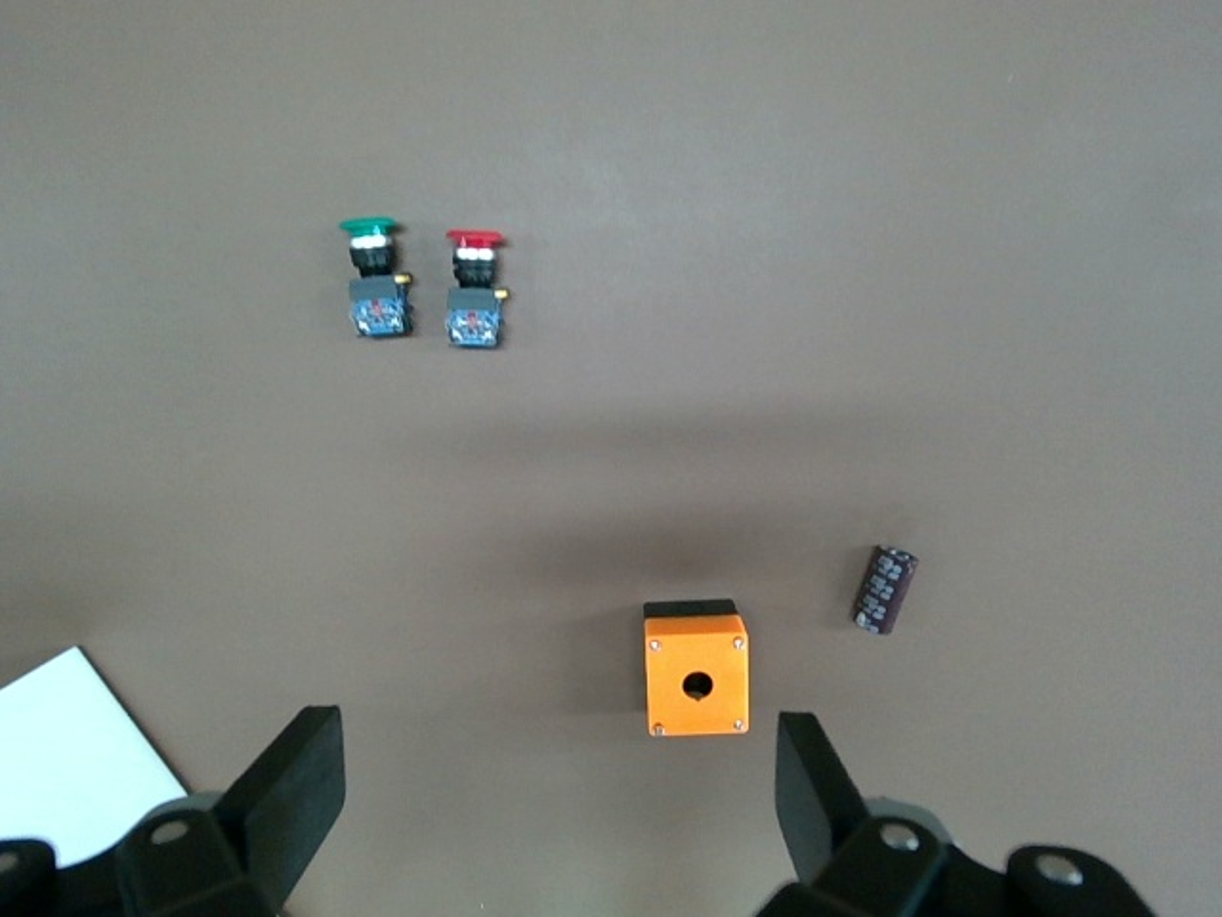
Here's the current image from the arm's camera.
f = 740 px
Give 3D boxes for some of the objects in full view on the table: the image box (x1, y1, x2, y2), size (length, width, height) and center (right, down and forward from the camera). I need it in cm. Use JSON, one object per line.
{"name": "orange box", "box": [643, 600, 748, 736], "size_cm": [8.1, 7.2, 6.1], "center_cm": [6.2, 15.3, 55.5]}
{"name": "black cylindrical capacitor", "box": [853, 546, 918, 634], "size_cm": [6.3, 2.7, 2.8], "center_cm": [20.5, 9.7, 55.7]}

